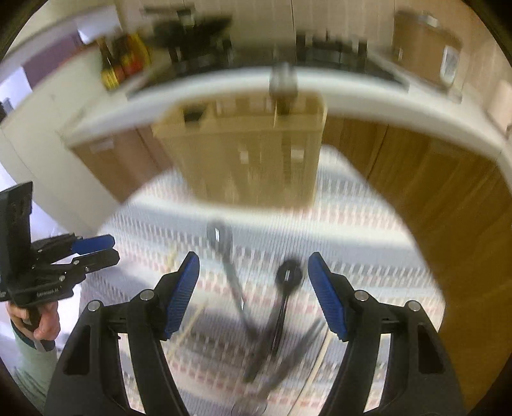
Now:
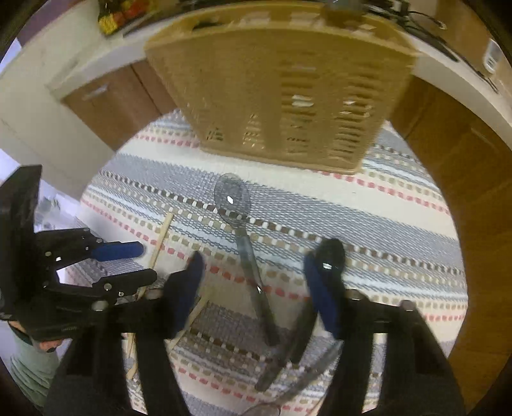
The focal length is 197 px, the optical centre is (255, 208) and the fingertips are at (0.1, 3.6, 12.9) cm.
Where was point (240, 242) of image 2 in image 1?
[225, 265]
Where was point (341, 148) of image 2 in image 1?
[292, 190]
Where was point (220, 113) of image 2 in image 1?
[206, 174]
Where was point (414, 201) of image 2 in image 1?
[363, 221]
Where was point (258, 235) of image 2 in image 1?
[238, 259]
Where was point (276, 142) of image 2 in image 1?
[247, 192]
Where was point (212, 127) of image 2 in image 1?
[203, 184]
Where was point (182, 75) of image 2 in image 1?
[180, 151]
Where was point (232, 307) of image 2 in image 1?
[221, 313]
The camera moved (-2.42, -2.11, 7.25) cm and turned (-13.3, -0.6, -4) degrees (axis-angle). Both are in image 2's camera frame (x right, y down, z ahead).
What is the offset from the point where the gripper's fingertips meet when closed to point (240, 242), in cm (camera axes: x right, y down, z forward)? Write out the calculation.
Match in image 1: (225, 265)
Lens distortion: small
Corrected for the turn = (225, 265) rotated by (13.3, 0.6, 4) degrees = (226, 216)
Parallax in y = 216 - 242 = -26 px
Pixels from centre = 216 - 208 = 8 px
Depth = (focal length * move down - pixels from centre * move ahead) / parallax = (197 * (-2.11) - 8 * 7.25) / (-26) = (-415.67 - 58) / (-26) = -473.67 / (-26) = 18.2 cm
Right of the camera = (x - centre x) * depth / focal length = (240 - 255) * 18.2 / 197 = -1.4 cm
Down from the camera = (y - centre y) * depth / focal length = (242 - 208) * 18.2 / 197 = 3.1 cm
From the fingertips = (right, down, depth) - fingertips = (-1.4, 3.1, 18.2) - (0.1, 3.6, 12.9) = (-1.5, -0.5, 5.3) cm
If I closed now, would that point be between the fingertips? no
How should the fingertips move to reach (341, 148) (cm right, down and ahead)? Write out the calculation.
Match in image 1: (292, 190)
Lens distortion: too large to triangulate
Depth by eye ≈ 15.9 cm
Right of the camera ≈ 7.7 cm
Down from the camera ≈ -5.4 cm
From the fingertips = (right, down, depth) - fingertips = (7.7, -5.4, 15.9) - (0.1, 3.6, 12.9) = (7.6, -9.0, 3.0) cm
If I closed now, would that point be between the fingertips? no
